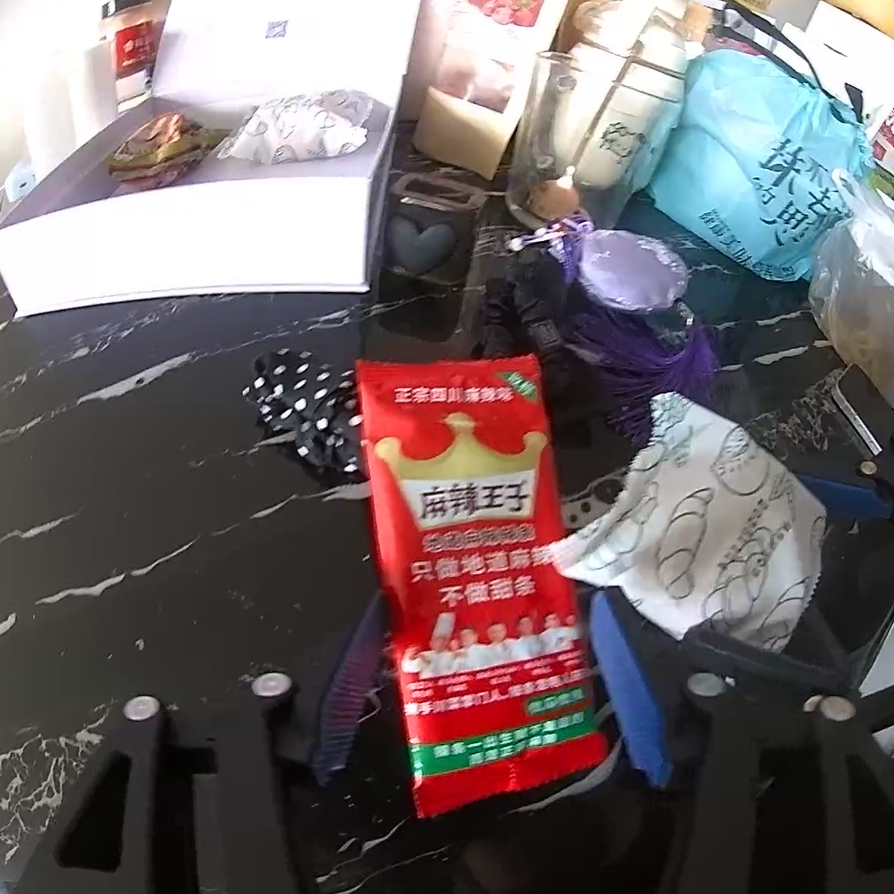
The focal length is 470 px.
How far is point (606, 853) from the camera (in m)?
0.11
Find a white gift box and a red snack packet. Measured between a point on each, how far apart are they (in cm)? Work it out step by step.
White gift box: at (236, 224), depth ≈ 15.8 cm
Red snack packet: at (485, 632), depth ≈ 11.9 cm
Offset across the image ≈ 18.2 cm
Depth offset = 15.8 - 11.9 = 3.9 cm
Straight-line distance = √(offset across the image² + depth offset²) = √(18.2² + 3.9²) = 18.6 cm
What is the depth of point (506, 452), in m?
0.14
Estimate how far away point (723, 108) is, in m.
0.23
